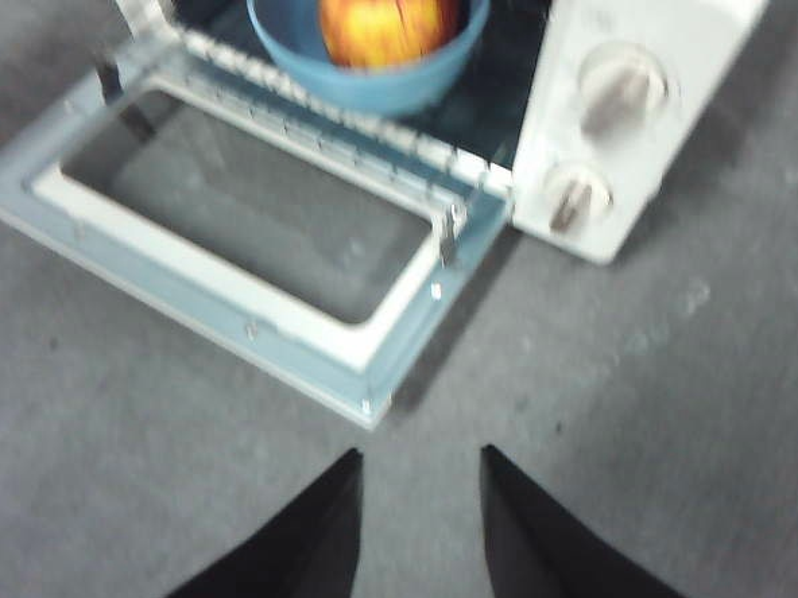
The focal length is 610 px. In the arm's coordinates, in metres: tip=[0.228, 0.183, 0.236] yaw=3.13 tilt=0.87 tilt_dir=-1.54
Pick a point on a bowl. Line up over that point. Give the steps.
Bowl: at (383, 89)
Spot straight below the gripper: (438, 582)
Error right in the picture ≈ -0.022 m
Error up in the picture ≈ 0.208 m
Picture right, in the arm's axes = (cos(yaw), sin(yaw)) = (cos(3.13), sin(3.13)) = (-1.000, 0.012)
Picture up, in the arm's axes = (-sin(yaw), cos(yaw)) = (-0.012, -1.000)
Move = error right × picture right + error up × picture up = -0.022 × (-1.000, 0.012) + 0.208 × (-0.012, -1.000) = (0.020, -0.208) m
New position = tip + move = (0.228, 0.183) + (0.020, -0.208) = (0.248, -0.025) m
Length of the move = √(0.020² + (-0.208)²) = 0.209 m
Lined up before moving (within 0.02 m)? 0.209 ≥ 0.02, so no
